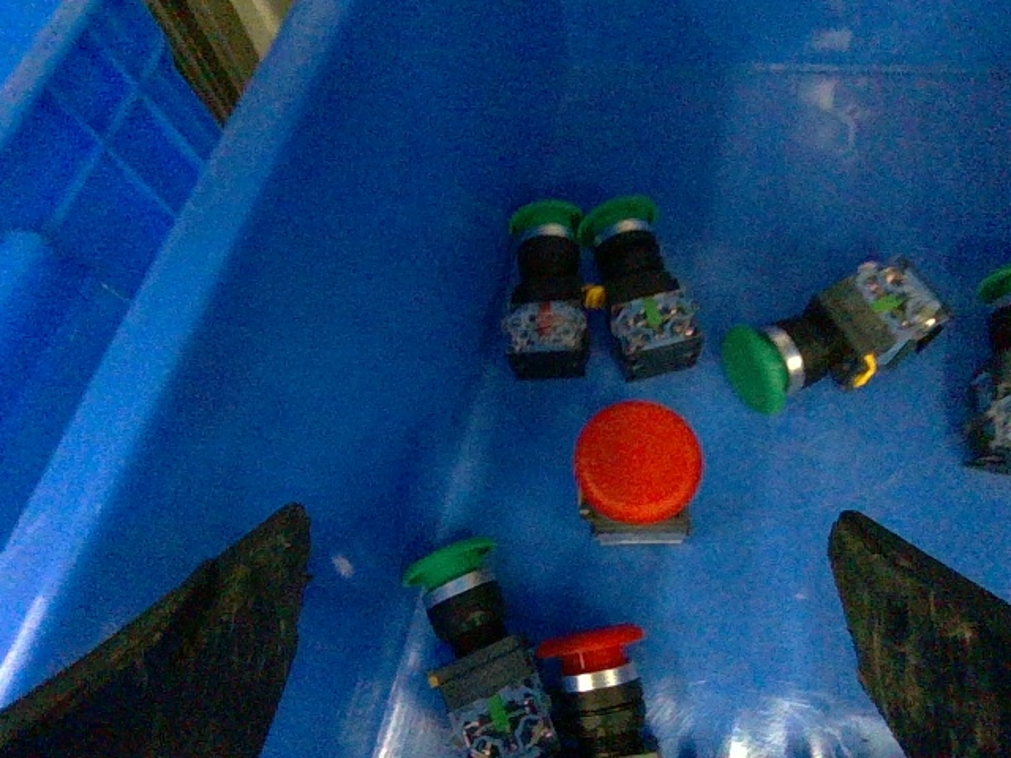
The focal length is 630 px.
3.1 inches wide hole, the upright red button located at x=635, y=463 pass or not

Yes

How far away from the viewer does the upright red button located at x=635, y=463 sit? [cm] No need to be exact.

Roughly 20 centimeters

